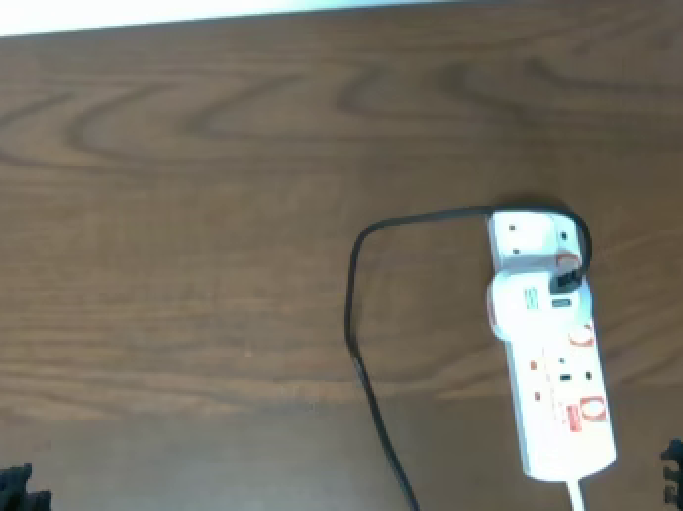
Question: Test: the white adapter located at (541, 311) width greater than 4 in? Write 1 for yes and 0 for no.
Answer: 0

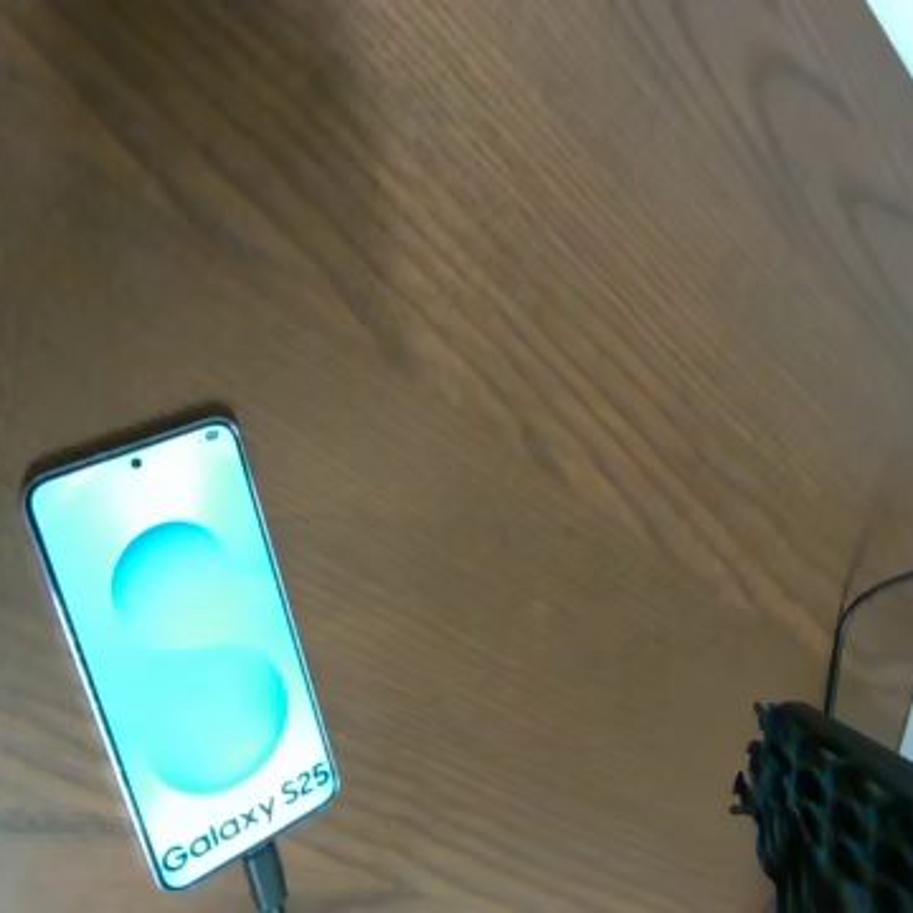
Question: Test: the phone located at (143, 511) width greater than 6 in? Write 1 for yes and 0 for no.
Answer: 0

